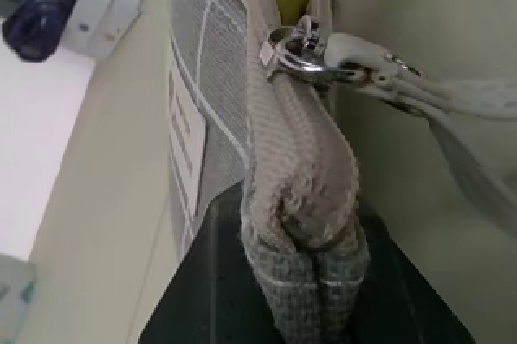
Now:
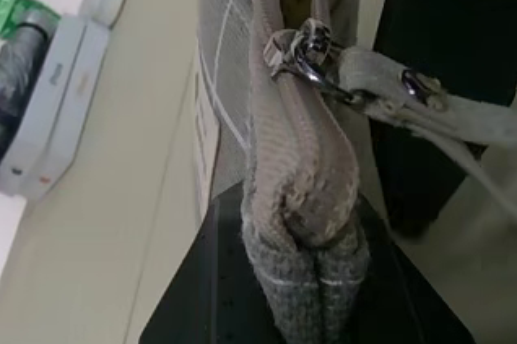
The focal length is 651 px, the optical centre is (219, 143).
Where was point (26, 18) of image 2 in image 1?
out of view
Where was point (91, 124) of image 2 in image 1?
out of view
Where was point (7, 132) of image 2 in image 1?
out of view
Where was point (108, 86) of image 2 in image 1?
out of view
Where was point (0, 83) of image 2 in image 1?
out of view
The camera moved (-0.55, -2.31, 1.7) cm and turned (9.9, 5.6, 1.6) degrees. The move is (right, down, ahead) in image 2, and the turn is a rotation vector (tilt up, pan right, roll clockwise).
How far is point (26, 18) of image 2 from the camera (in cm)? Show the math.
In image 1: out of view, so can't triangulate
Depth by eye ≈ 67.5 cm
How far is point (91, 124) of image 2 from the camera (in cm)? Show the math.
In image 1: out of view, so can't triangulate
Depth by eye ≈ 56.6 cm
